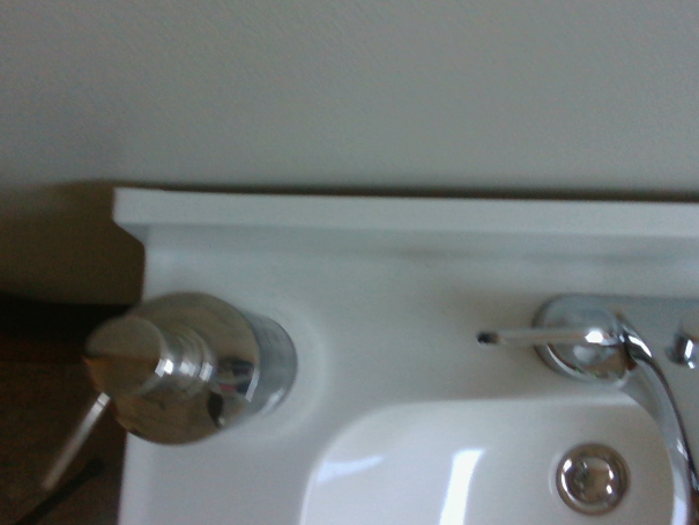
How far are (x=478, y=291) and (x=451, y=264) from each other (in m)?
0.023

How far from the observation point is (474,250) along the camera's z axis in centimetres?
41.4

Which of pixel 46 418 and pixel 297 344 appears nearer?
pixel 297 344

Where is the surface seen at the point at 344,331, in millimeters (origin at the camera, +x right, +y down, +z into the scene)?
(-3, 41, 413)

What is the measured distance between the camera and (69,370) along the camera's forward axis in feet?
4.241

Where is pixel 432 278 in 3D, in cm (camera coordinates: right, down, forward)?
(4.9, 0.9, 41.4)

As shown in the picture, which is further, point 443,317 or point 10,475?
point 10,475

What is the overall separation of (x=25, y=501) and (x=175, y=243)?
1.070 metres

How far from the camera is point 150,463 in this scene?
0.406 metres

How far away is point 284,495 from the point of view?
0.404 m

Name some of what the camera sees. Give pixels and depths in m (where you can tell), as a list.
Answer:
- sanitizer (192,364)
- faucet (619,349): 0.397 m

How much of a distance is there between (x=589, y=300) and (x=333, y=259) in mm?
150

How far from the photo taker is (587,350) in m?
0.399

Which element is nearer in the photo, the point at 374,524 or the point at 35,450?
the point at 374,524

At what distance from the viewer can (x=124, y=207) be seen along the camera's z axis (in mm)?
377

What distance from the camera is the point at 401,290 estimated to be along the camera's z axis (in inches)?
16.31

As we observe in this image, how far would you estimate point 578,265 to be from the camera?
41.4cm

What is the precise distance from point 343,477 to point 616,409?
6.82 inches
